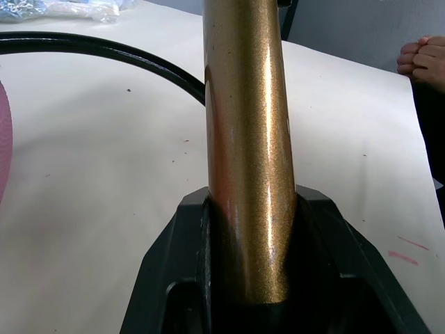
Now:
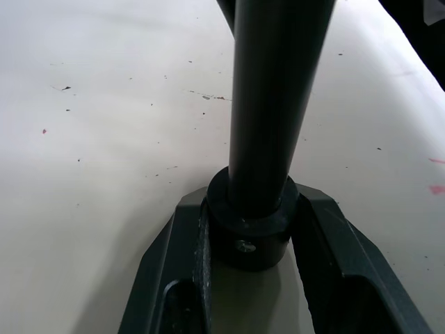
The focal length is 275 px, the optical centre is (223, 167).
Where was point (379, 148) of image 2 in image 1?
[360, 223]
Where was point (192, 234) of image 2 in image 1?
on the gripper
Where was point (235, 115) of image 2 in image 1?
on the gripper
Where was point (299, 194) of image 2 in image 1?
on the gripper
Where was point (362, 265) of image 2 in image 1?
on the gripper
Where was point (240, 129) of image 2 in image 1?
on the gripper
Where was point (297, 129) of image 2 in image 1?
on the gripper
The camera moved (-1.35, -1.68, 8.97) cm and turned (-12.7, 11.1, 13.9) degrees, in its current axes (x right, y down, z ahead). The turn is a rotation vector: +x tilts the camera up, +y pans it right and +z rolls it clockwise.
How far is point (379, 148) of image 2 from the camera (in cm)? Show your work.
Match in image 1: (360, 223)
Lens distortion: small
Corrected for the turn = (360, 223) rotated by (12.7, -11.1, -13.9) degrees = (300, 134)
Shift in x = 300 - 379 = -79 px
Pixels from centre = 300 - 223 = 77 px
Depth = (focal length * move right - pixels from centre * move ahead) / shift = (275 * (-1.35) - 77 * 8.97) / (-79) = (-371.25 - 690.69) / (-79) = -1061.94 / (-79) = 13.4 cm
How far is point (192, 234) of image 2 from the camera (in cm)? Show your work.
Match in image 1: it moves with the camera, so can't triangulate
Depth: about 6.5 cm
